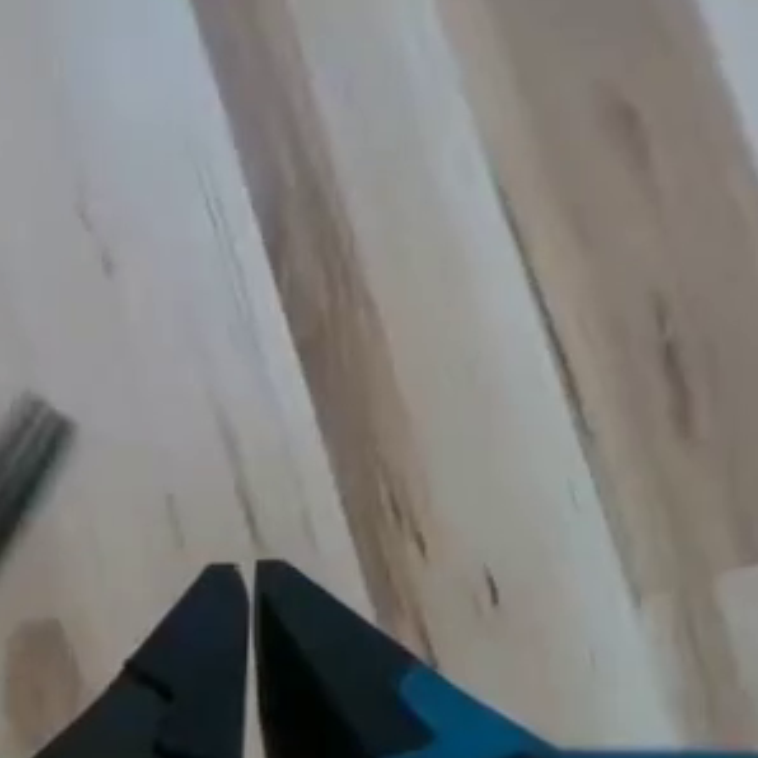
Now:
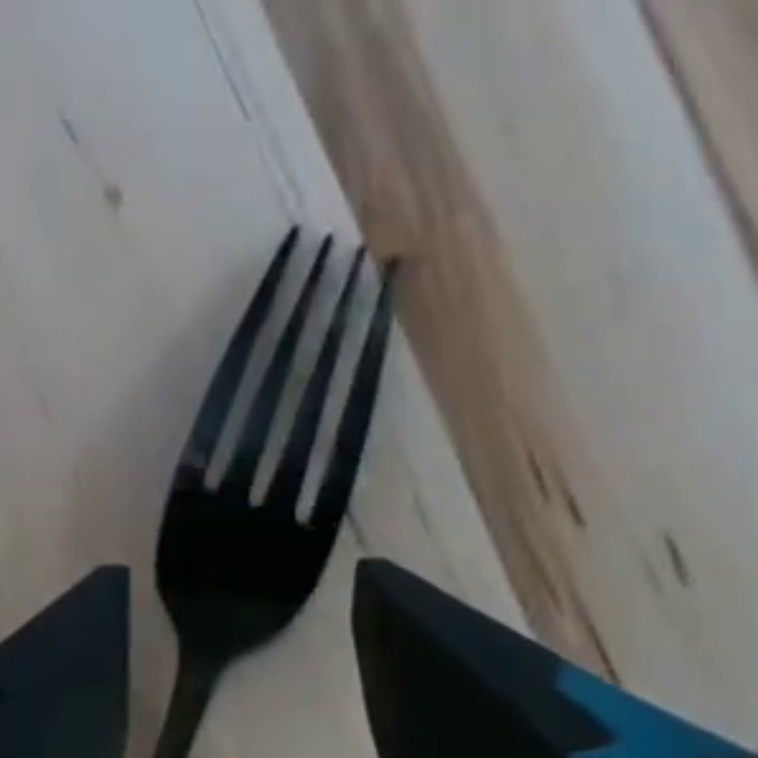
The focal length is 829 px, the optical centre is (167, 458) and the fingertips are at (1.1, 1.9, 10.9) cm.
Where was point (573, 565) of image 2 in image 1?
[415, 583]
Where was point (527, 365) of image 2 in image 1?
[397, 425]
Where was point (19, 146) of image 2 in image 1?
[45, 219]
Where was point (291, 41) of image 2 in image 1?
[253, 177]
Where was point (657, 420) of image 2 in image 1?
[487, 478]
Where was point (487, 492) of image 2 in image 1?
[356, 517]
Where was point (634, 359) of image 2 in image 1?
[474, 430]
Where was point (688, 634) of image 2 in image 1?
[497, 647]
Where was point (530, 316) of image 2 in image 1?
[402, 391]
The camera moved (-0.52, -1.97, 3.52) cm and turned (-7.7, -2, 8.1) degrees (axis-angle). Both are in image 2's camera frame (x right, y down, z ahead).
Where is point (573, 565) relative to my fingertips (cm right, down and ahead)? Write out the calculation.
Match in image 1: (415, 583)
Lens distortion: small
Without the rotation = (415, 583) rotated by (7.7, 2, -8.1) degrees = (452, 434)
Parallax in y = 434 - 565 = -131 px
Pixels from centre = 434 - 458 = -24 px
Depth = (focal length * move down - pixels from centre * move ahead) / parallax = (829 * (-1.97) - (-24) * 3.52) / (-131) = (-1633.13 - (-84.48)) / (-131) = -1548.65 / (-131) = 11.8 cm
Right of the camera = (x - centre x) * depth / focal length = (573 - 167) * 11.8 / 829 = 5.8 cm
Down from the camera = (y - centre y) * depth / focal length = (565 - 458) * 11.8 / 829 = 1.5 cm
Offset = (right, down, depth) - fingertips = (5.8, 1.5, 11.8) - (1.1, 1.9, 10.9) = (4.7, -0.4, 0.9) cm
If I closed now, would that point be between the fingertips? maybe
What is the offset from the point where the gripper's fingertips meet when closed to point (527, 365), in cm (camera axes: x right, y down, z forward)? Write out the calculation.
Match in image 1: (397, 425)
Lens distortion: small
Without the rotation = (397, 425) rotated by (7.7, 2, -8.1) degrees = (418, 276)
Parallax in x = 418 - 527 = -109 px
Pixels from centre = 418 - 167 = 251 px
Depth = (focal length * move right - pixels from centre * move ahead) / parallax = (829 * (-0.52) - 251 * 3.52) / (-109) = (-431.08 - 883.52) / (-109) = -1314.6 / (-109) = 12.1 cm
Right of the camera = (x - centre x) * depth / focal length = (527 - 167) * 12.1 / 829 = 5.3 cm
Down from the camera = (y - centre y) * depth / focal length = (365 - 458) * 12.1 / 829 = -1.4 cm
Offset = (right, down, depth) - fingertips = (5.3, -1.4, 12.1) - (1.1, 1.9, 10.9) = (4.2, -3.3, 1.2) cm
If I closed now, would that point be between the fingertips? no
